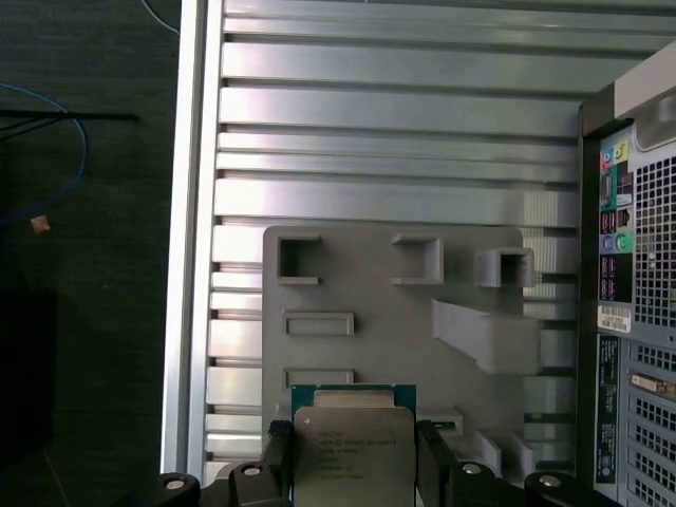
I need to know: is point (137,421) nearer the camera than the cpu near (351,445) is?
No.
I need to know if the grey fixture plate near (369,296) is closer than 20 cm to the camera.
No.
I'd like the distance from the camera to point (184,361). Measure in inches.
13.9 in.
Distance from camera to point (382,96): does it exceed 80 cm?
No.
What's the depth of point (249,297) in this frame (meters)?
0.354 m.
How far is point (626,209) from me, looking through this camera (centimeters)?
30.8 cm.
